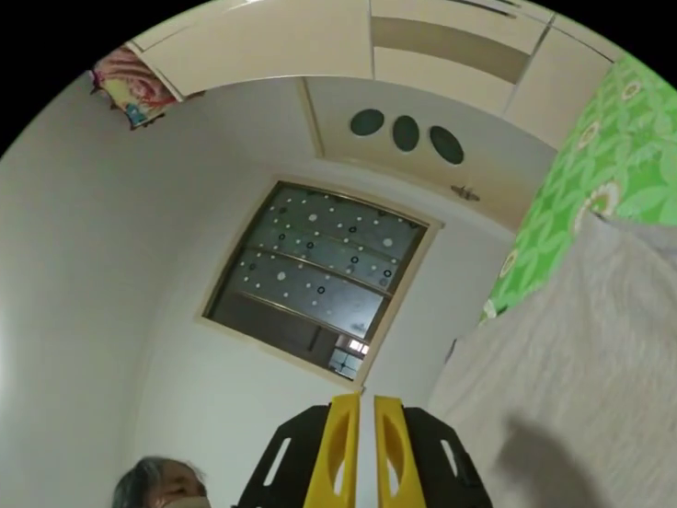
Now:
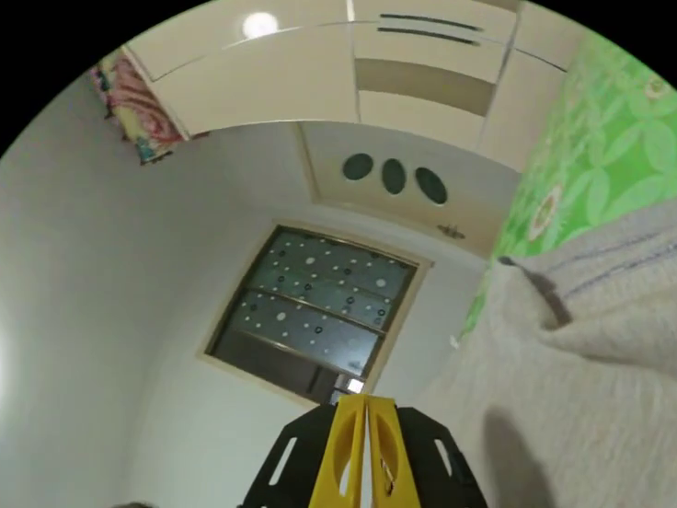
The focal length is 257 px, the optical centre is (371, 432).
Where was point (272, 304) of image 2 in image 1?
[272, 263]
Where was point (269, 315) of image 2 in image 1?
[269, 274]
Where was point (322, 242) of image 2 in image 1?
[326, 198]
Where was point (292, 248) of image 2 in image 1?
[294, 205]
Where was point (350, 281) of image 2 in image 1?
[355, 239]
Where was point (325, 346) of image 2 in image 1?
[327, 307]
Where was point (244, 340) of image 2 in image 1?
[242, 301]
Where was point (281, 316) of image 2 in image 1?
[281, 275]
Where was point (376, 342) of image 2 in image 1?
[381, 304]
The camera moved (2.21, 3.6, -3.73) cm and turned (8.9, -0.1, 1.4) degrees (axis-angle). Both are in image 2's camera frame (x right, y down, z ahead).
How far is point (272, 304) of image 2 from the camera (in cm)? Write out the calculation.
In image 1: (272, 263)
Lens distortion: too large to triangulate
Depth by eye ≈ 185.9 cm
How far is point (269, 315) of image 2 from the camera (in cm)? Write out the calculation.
In image 1: (269, 274)
Lens distortion: too large to triangulate
Depth by eye ≈ 186.3 cm
